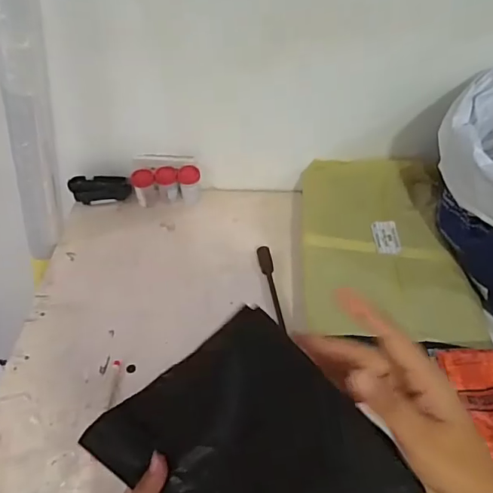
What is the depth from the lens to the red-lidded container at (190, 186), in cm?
91.6
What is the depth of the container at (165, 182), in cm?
91.8
